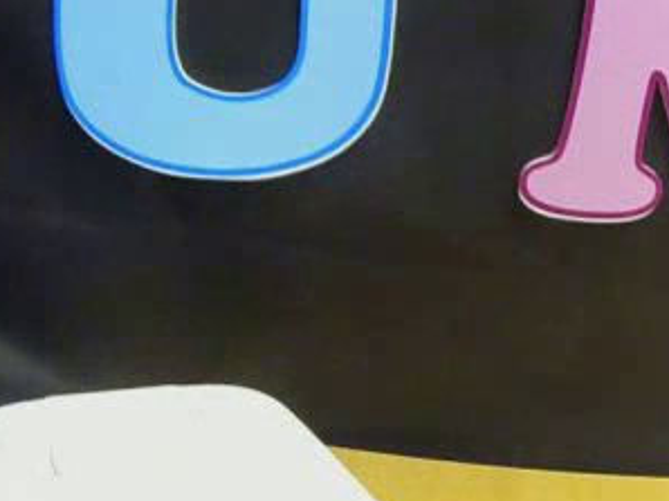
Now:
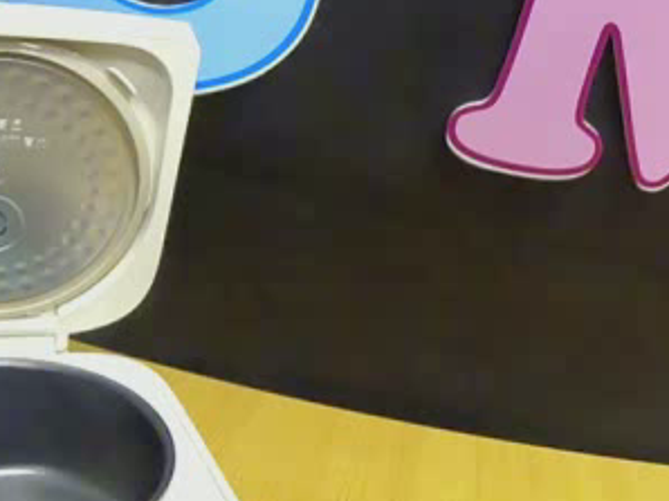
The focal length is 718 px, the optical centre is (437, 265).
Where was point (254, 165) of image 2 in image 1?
[341, 237]
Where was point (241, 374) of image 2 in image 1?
[344, 437]
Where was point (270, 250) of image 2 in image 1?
[362, 311]
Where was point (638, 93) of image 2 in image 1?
out of view
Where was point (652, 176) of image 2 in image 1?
out of view
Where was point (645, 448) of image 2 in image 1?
out of view
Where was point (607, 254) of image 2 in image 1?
out of view
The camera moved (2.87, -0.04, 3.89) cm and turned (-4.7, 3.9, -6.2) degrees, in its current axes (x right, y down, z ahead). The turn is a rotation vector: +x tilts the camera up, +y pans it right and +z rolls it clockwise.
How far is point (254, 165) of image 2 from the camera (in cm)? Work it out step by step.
Match in image 1: (341, 237)
Lens distortion: too large to triangulate
Depth ~ 54.7 cm
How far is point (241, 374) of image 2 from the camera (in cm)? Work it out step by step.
Match in image 1: (344, 437)
Lens distortion: too large to triangulate
Depth ~ 68.8 cm
